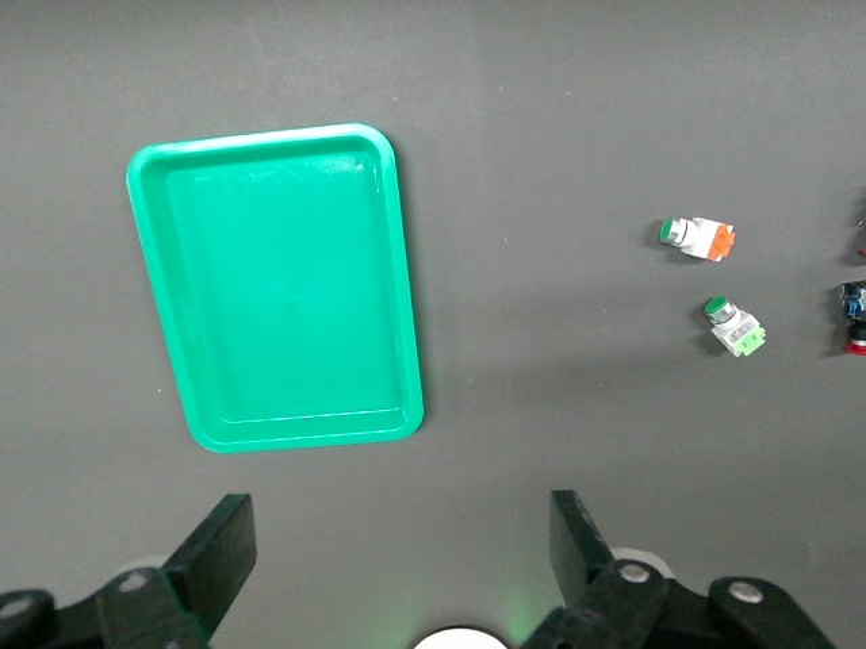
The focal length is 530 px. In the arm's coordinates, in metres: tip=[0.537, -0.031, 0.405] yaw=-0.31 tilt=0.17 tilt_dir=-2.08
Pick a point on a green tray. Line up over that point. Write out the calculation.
Green tray: at (272, 230)
Going straight down, the gripper lands at: (439, 293)
Error right in the image ~ -0.173 m
Error up in the image ~ 0.068 m
Image right, in the arm's axes = (cos(yaw), sin(yaw)) = (cos(-0.31), sin(-0.31)) = (0.952, -0.305)
Image up, in the arm's axes = (-sin(yaw), cos(yaw)) = (0.305, 0.952)
Move = error right * image right + error up * image up = -0.173 * (0.952, -0.305) + 0.068 * (0.305, 0.952) = (-0.144, 0.118) m
Target = tip + move = (0.537, -0.031) + (-0.144, 0.118) = (0.393, 0.087) m
Distance to move = sqrt((-0.144)**2 + 0.118**2) = 0.186 m
Already lined up (within 0.02 m)? 0.186 >= 0.02, so no
